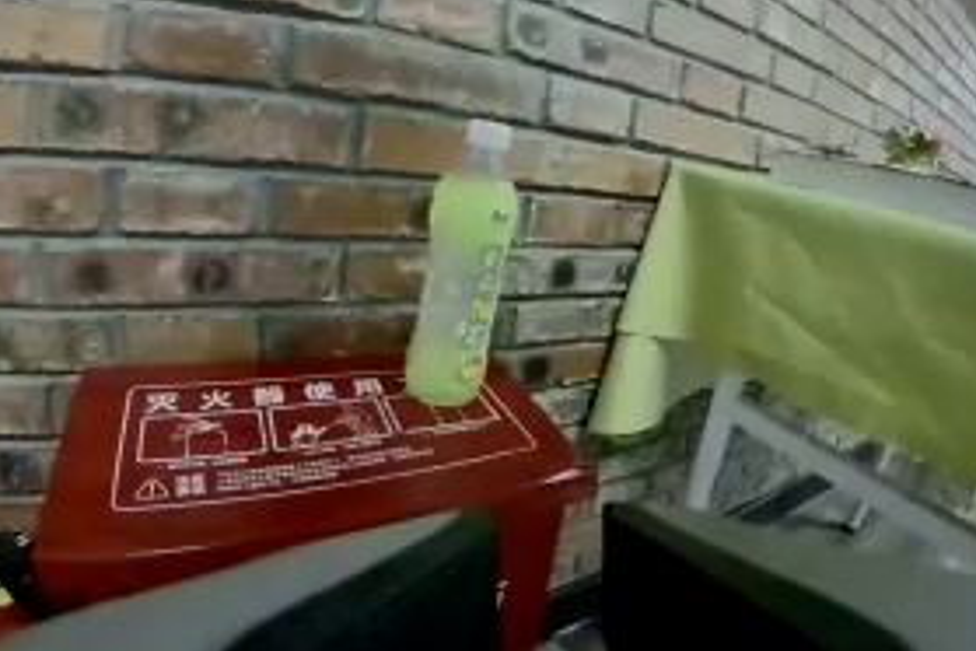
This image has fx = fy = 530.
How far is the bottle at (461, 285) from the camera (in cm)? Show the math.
Real size ≈ 21.2 cm
Edges: (443, 403), (487, 122)
Size in the image = √((487 - 443)² + (403 - 122)²) = 284 px
Depth = focal length · real size / size in the image = 530 · 21.2 / 284 = 39.6 cm
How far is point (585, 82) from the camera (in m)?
0.521
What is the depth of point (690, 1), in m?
0.566
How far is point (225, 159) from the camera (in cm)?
36.8
